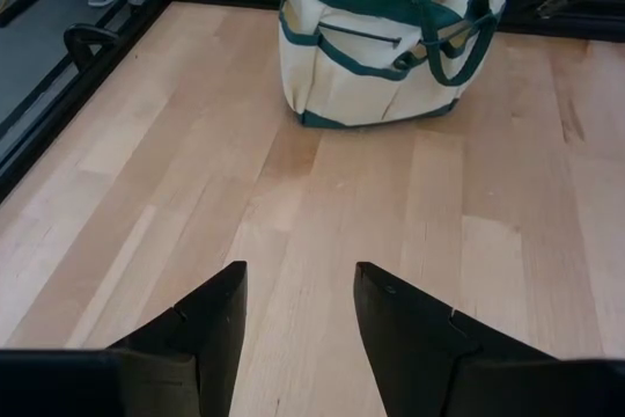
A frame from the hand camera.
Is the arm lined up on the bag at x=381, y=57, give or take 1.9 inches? no
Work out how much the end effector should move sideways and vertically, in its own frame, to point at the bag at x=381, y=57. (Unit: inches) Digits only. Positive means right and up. (+3.4, +2.8)
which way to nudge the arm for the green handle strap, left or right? right
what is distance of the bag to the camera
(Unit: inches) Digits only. 12.2
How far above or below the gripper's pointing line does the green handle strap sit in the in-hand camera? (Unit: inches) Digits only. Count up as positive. +3.8
